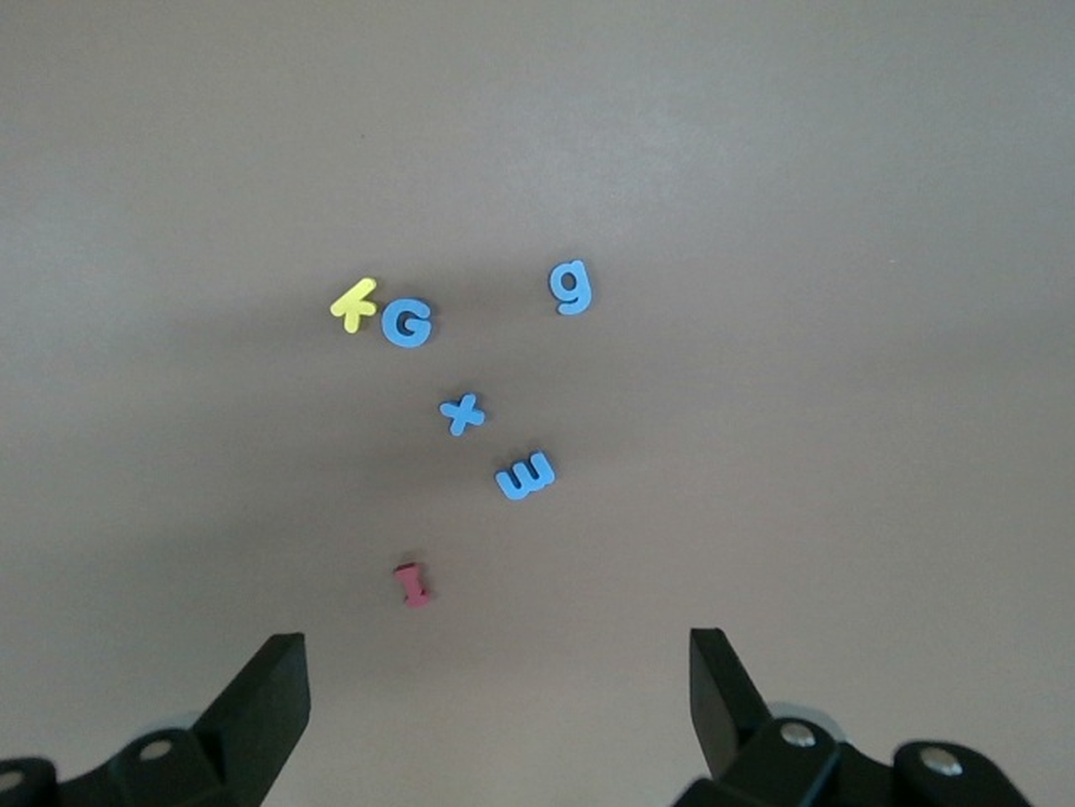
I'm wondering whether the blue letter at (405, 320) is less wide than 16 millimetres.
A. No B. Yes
A
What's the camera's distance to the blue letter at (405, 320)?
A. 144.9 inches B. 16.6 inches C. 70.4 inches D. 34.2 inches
B
